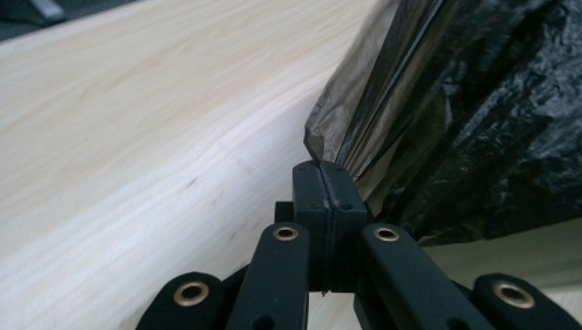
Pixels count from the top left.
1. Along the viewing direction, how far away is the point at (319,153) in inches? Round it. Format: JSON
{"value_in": 7}
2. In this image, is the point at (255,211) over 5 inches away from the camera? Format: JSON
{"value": true}
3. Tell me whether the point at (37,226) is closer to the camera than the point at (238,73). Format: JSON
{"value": true}
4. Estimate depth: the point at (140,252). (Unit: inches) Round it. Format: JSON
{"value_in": 9}
